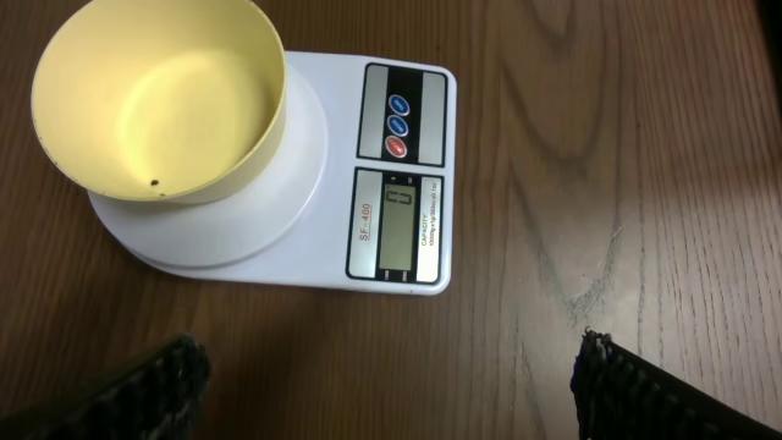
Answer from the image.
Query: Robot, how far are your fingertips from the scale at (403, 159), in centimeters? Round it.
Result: 17 cm
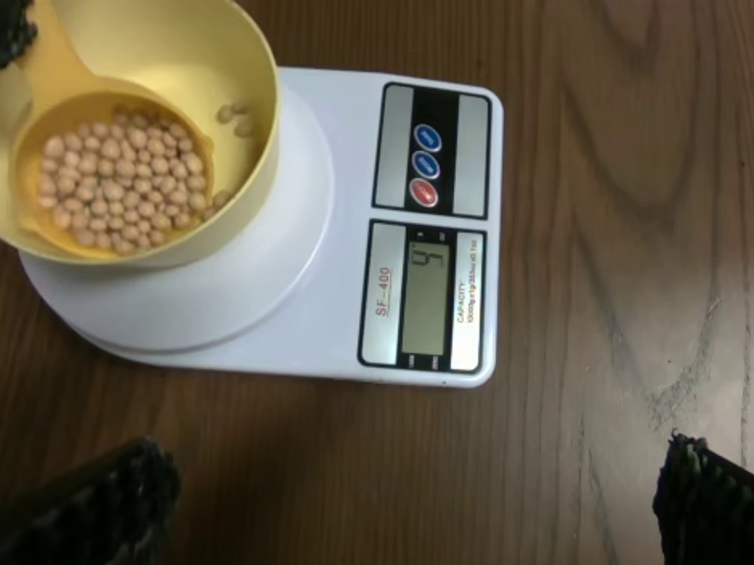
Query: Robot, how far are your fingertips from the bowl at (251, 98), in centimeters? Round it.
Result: 18 cm
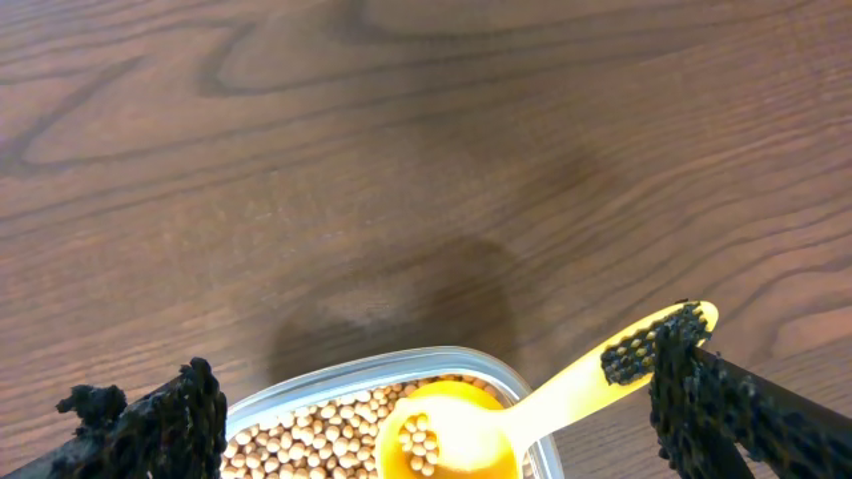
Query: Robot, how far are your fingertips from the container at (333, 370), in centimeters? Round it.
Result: 10 cm
